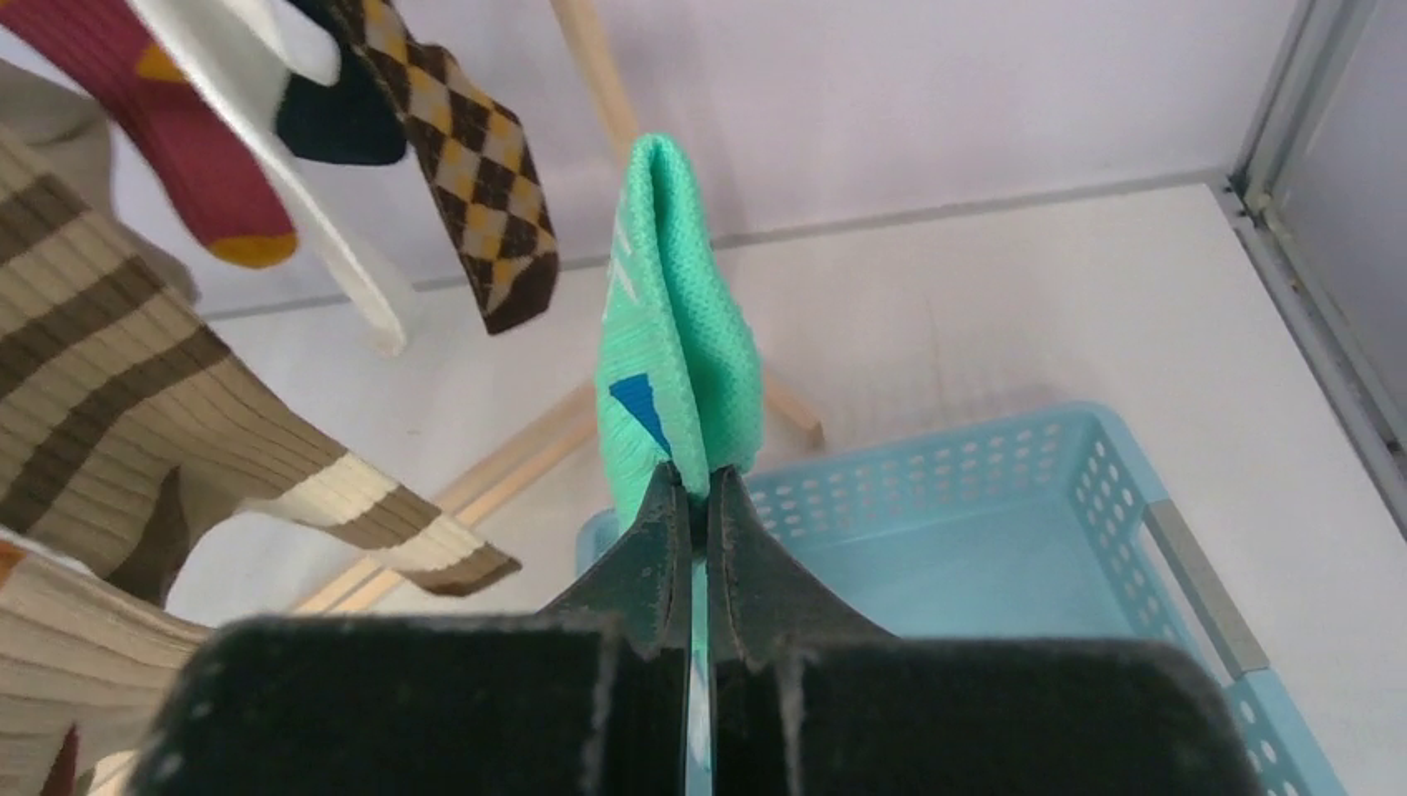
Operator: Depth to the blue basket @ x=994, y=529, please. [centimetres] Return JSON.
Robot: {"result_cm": 42.3}
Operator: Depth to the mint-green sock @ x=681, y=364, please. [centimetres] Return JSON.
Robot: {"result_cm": 12.5}
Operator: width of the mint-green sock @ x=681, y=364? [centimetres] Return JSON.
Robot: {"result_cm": 2.7}
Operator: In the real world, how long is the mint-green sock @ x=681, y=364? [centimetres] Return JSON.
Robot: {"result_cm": 6.3}
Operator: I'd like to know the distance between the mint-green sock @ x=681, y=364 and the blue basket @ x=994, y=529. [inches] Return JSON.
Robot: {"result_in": 14.0}
